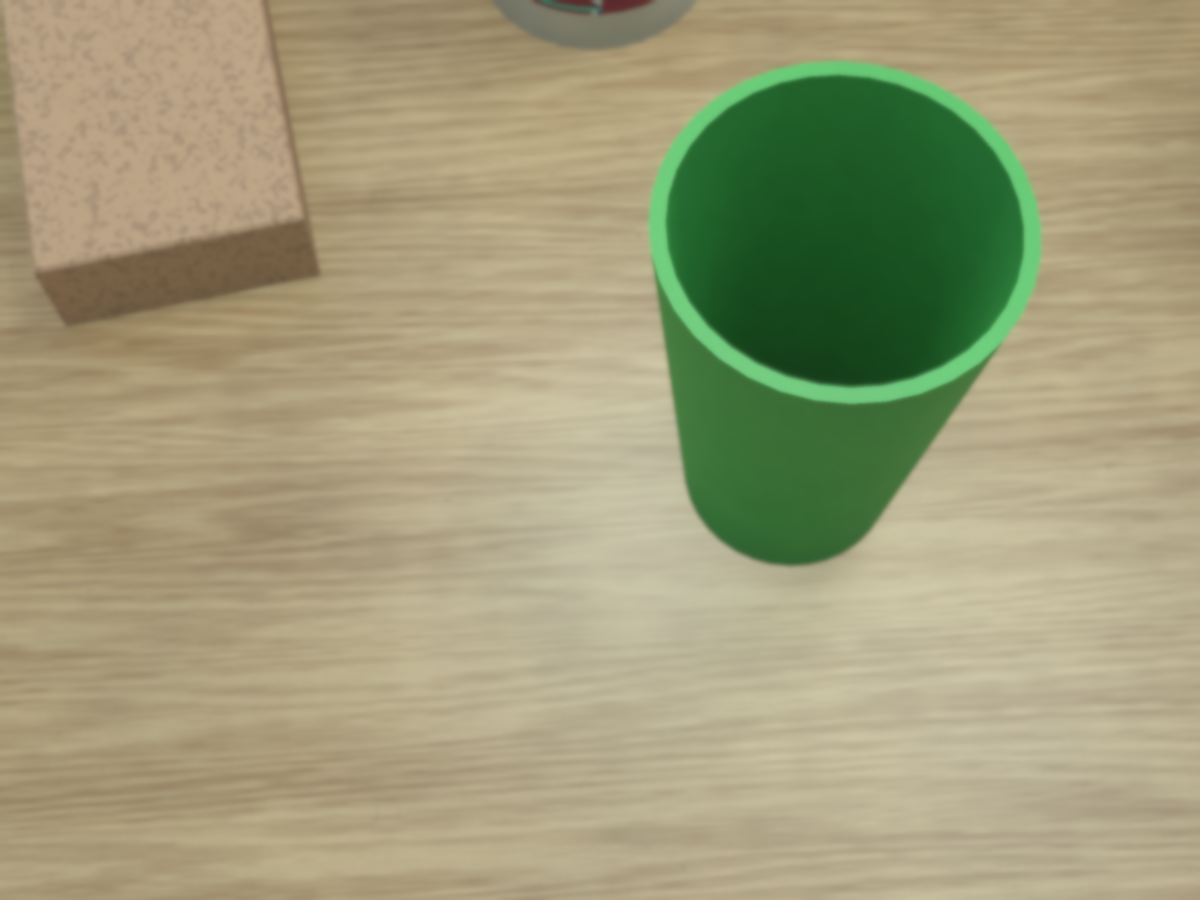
### So how far away from us is the surface at (562, 232) in this picture?
452 millimetres.

### For this image, determine the depth of the surface at (380, 302).
445 millimetres.

### Could you estimate how far the cup near (830, 287) is from the camera?
396 millimetres.

### What depth does the camera see the surface at (785, 842) at?
393 millimetres.

